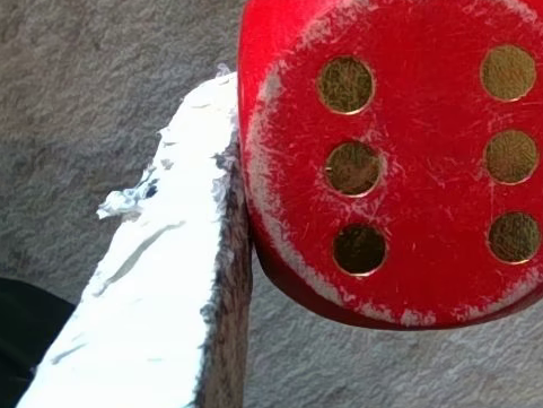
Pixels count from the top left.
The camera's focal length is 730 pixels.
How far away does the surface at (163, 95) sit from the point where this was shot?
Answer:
0.509 metres
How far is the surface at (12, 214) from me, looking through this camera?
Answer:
0.551 metres
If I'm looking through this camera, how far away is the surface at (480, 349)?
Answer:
0.544 metres
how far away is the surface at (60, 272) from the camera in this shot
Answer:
0.561 metres
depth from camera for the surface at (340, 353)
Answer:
0.556 metres
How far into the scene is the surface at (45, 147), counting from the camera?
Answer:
0.532 metres
